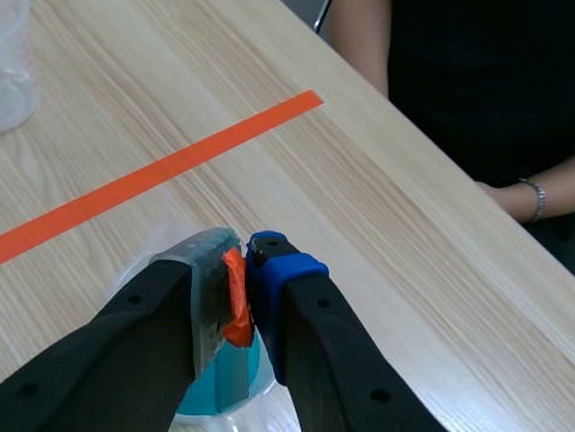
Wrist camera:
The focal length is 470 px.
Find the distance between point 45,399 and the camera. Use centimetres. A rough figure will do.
The depth is 6 cm.

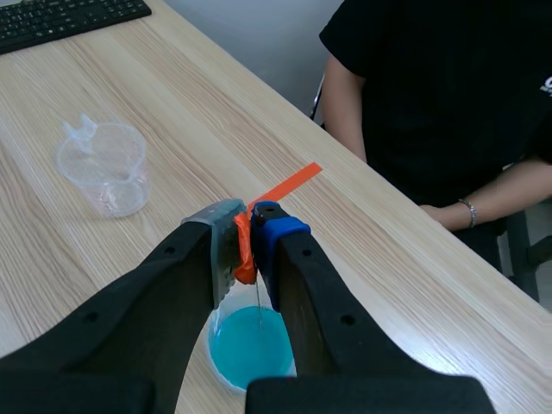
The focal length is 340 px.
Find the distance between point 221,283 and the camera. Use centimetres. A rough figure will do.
The depth is 11 cm.

